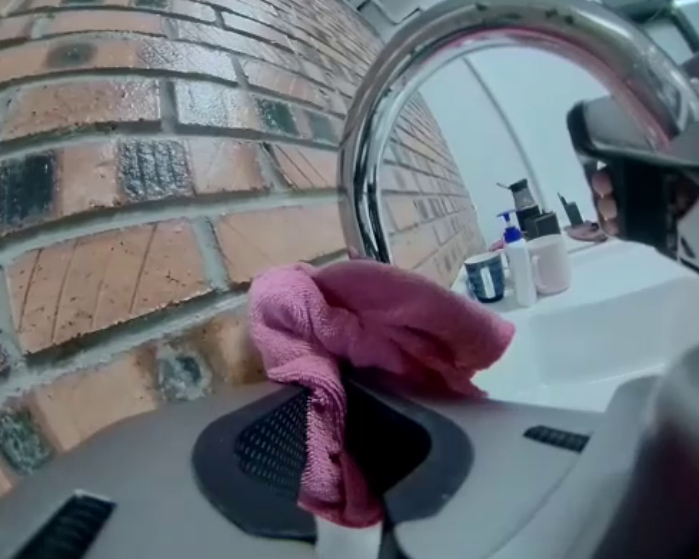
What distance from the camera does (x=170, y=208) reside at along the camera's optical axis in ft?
0.32

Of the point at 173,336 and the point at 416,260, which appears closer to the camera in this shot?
the point at 173,336

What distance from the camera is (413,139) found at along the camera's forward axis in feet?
1.75

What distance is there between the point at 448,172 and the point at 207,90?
0.93m

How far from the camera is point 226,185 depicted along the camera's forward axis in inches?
4.99

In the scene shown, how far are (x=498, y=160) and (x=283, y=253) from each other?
4.728 ft

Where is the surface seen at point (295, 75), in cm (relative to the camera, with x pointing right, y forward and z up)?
(-6.3, 20.5, 26.4)

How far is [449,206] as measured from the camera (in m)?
0.64

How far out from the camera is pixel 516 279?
1.135 feet

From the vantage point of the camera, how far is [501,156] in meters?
1.02

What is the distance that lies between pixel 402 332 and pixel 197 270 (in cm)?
11.7

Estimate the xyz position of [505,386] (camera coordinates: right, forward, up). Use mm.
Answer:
(200, 234, -137)

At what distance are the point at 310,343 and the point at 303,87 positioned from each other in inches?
11.79

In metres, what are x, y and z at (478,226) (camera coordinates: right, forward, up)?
(0.748, 1.150, 0.296)

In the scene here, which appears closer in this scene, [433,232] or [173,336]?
[173,336]

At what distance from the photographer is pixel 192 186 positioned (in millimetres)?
108

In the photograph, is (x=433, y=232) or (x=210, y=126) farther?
(x=433, y=232)

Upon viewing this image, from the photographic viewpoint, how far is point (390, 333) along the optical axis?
10.4 centimetres

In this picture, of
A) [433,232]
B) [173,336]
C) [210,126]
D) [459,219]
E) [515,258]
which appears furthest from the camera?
[459,219]

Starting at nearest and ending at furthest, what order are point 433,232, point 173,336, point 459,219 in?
point 173,336, point 433,232, point 459,219

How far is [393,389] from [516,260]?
1.237 feet

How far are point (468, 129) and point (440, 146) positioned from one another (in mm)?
423

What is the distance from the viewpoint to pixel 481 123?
3.312 feet
